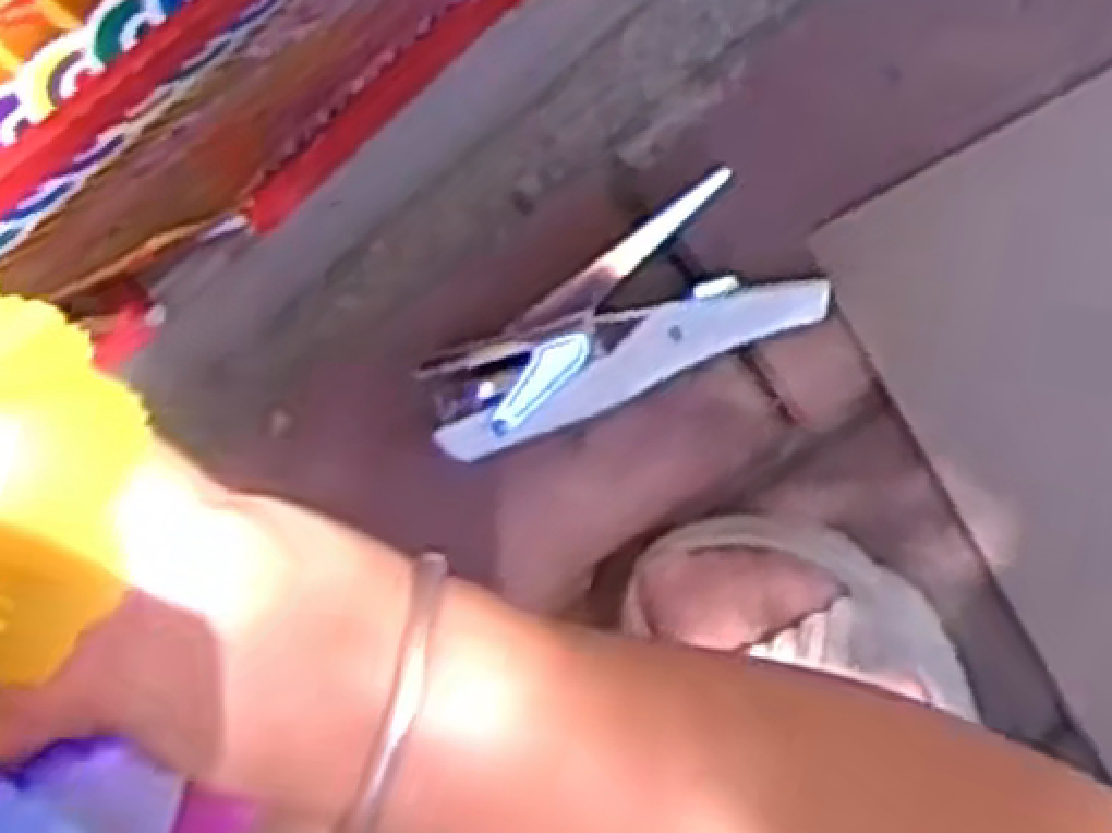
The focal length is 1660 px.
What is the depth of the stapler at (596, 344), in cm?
67.8
